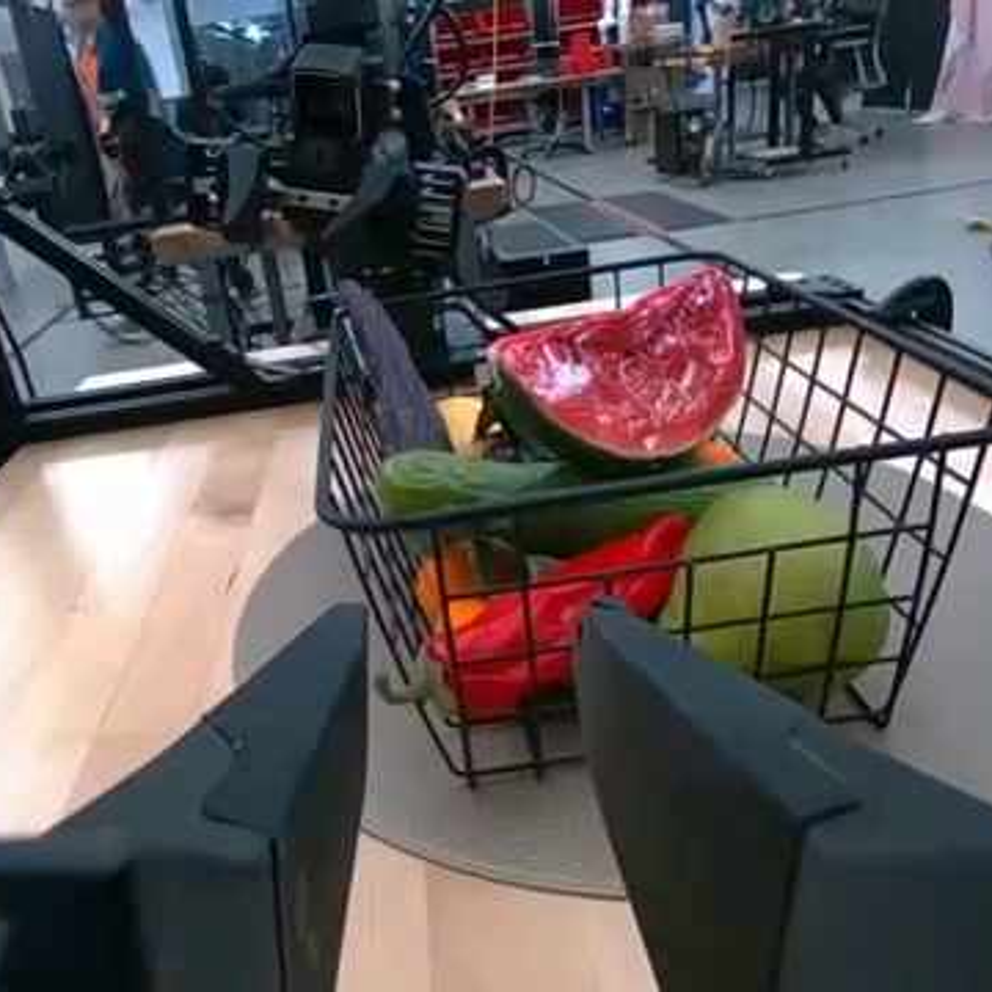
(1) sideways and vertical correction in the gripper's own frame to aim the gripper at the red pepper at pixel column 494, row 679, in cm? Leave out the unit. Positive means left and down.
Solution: -2.1, 11.5
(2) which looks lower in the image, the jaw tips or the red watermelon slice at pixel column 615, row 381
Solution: the jaw tips
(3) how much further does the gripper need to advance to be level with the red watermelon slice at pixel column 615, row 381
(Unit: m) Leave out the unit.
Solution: 0.266
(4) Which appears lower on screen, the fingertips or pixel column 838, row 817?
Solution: pixel column 838, row 817
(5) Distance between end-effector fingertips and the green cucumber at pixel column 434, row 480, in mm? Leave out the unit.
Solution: 275
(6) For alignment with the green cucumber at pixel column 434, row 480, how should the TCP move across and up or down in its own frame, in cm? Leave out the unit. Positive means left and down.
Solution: -0.2, 7.3
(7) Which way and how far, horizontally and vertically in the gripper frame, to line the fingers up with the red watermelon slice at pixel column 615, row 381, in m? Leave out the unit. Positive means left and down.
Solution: -0.077, 0.030
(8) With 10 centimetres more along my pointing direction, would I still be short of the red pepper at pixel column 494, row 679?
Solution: yes
